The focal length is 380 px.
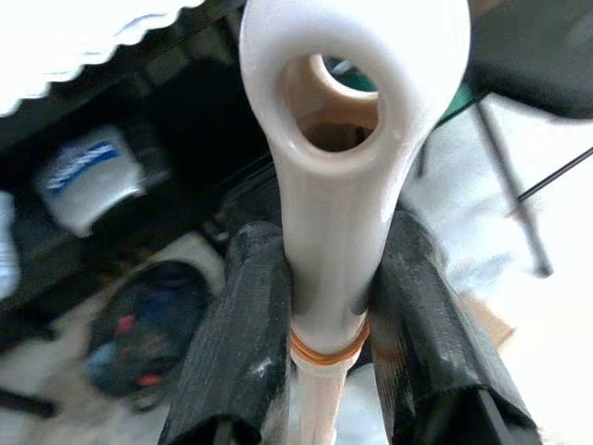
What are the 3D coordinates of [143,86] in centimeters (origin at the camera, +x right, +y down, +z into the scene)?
(-35.6, -29.7, 85.1)

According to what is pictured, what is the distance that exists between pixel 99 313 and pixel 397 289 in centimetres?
88.7

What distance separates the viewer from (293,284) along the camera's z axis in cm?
8.5

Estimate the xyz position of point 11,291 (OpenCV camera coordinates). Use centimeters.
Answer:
(-54.3, 14.0, 70.4)

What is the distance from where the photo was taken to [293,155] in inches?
2.44

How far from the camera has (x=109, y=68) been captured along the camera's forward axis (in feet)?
2.057

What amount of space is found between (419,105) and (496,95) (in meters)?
0.723

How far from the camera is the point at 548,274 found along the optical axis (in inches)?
31.59

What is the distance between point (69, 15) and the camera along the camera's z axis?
0.570m

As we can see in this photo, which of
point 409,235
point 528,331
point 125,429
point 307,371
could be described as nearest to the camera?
point 409,235

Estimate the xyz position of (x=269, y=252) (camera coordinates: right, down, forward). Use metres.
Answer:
(-0.006, 0.007, 0.077)

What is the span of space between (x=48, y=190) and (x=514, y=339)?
973 millimetres

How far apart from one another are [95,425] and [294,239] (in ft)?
3.682

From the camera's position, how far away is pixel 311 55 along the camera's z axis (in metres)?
0.060

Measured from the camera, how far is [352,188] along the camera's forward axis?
0.202ft

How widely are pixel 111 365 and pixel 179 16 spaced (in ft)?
2.173

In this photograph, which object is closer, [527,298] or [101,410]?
[527,298]

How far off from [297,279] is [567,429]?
802mm

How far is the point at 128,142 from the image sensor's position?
779mm

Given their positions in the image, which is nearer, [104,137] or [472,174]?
[104,137]

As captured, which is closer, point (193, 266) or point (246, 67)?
point (246, 67)

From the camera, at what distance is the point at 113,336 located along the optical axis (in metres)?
0.768

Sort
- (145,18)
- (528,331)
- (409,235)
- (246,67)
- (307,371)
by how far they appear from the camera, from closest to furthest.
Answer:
(246,67)
(409,235)
(307,371)
(145,18)
(528,331)
